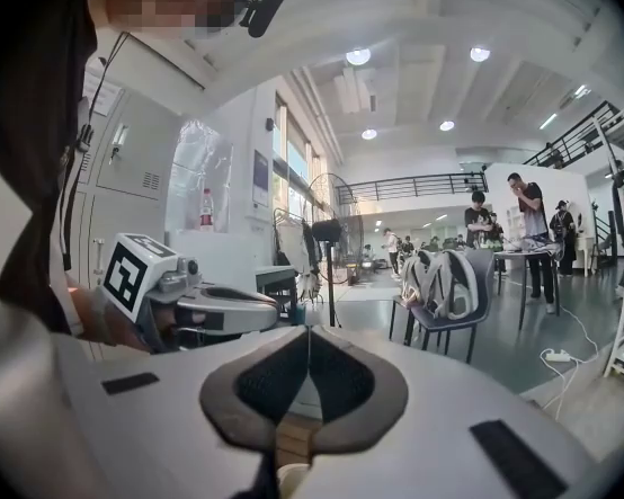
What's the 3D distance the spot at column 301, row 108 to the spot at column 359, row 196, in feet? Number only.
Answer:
11.0
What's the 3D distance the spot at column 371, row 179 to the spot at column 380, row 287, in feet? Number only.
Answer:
12.4
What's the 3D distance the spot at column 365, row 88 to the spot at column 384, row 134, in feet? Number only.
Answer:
6.7
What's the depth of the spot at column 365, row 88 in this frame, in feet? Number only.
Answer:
10.4
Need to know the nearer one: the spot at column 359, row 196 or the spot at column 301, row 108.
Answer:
spot at column 301, row 108
